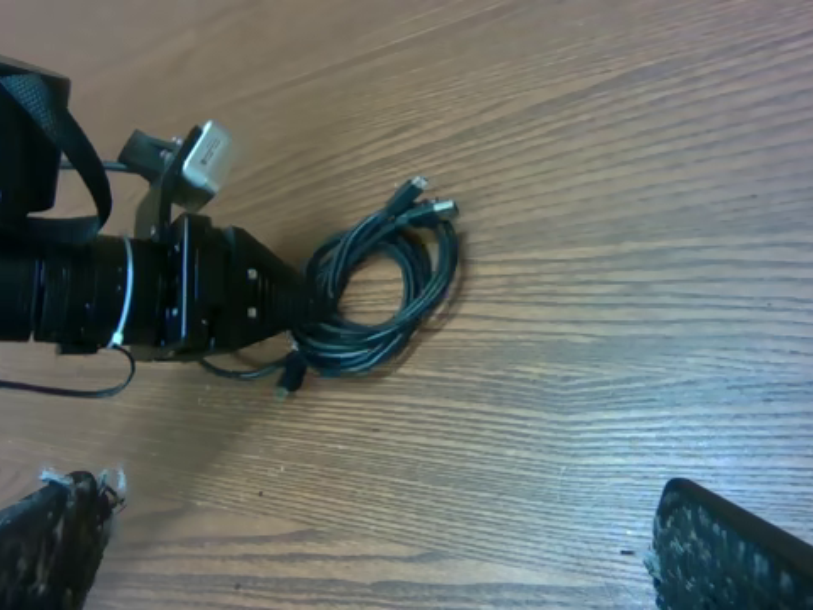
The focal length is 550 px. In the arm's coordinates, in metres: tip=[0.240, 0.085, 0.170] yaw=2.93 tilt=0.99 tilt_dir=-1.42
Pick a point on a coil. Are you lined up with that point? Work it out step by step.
Coil: pixel (290, 377)
Spot straight below the gripper: (583, 551)
Gap right in the image ≈ -0.167 m
Gap up in the image ≈ 0.104 m
Image right, in the arm's axes = (cos(yaw), sin(yaw)) = (cos(2.93), sin(2.93)) = (-0.978, 0.210)
Image up, in the arm's axes = (-sin(yaw), cos(yaw)) = (-0.210, -0.978)
Move = gap right * image right + gap up * image up = -0.167 * (-0.978, 0.210) + 0.104 * (-0.210, -0.978) = (0.141, -0.137) m
New position = tip + move = (0.240, 0.085) + (0.141, -0.137) = (0.381, -0.052) m
Length of the move = sqrt(0.141^2 + (-0.137)^2) = 0.197 m
Lined up (within 0.02 m)? 0.197 >= 0.02, so no
